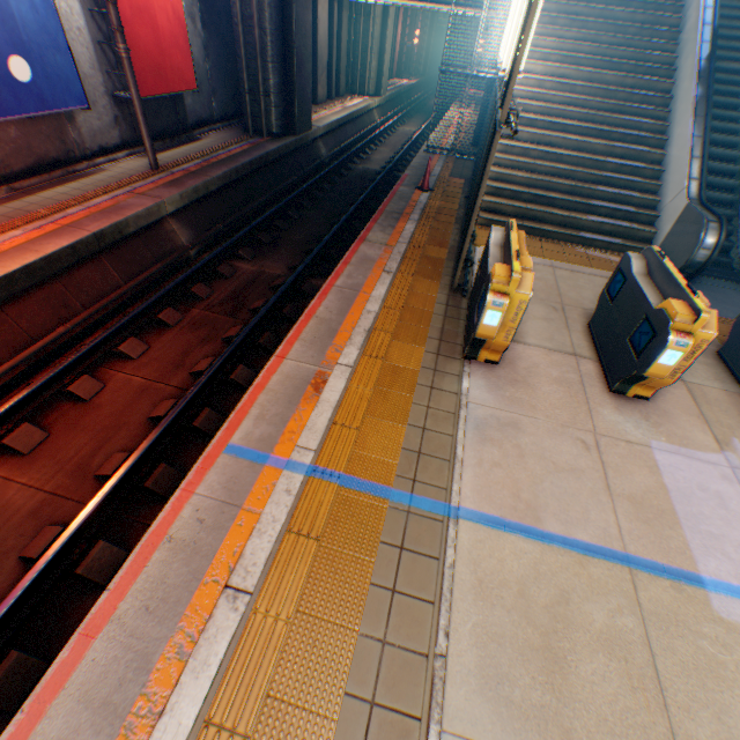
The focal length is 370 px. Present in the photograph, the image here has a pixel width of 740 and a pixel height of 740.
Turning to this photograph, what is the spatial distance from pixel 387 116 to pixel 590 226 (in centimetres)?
2189

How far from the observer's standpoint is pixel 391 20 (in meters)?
22.2

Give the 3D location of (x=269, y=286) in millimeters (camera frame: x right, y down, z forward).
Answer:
(-2272, -1905, 8406)

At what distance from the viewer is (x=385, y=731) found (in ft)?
7.75

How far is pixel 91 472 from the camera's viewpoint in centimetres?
473

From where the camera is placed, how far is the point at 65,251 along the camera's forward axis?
6.41m

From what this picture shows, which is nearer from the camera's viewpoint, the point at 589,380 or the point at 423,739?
the point at 423,739

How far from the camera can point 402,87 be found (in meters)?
30.5

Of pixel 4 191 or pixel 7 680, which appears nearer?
pixel 7 680

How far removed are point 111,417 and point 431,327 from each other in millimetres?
4902

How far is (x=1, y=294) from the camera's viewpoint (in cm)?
562

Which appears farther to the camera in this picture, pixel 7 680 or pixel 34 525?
pixel 34 525

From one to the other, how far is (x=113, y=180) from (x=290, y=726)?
35.8 feet

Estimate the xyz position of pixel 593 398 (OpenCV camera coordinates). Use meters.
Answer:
(2.92, 0.37, 4.84)

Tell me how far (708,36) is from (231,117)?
47.6 ft

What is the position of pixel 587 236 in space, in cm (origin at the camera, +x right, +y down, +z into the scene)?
(501, -307, 851)

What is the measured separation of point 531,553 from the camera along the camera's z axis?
10.7 feet

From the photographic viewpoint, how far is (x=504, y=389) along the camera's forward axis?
15.7 feet

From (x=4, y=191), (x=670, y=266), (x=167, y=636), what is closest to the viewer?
(x=167, y=636)

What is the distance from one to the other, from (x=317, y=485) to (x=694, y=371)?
5760 mm

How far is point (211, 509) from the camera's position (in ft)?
10.8

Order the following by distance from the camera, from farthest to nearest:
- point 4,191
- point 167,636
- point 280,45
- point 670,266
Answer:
point 280,45 > point 4,191 > point 670,266 > point 167,636

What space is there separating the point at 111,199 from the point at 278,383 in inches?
271
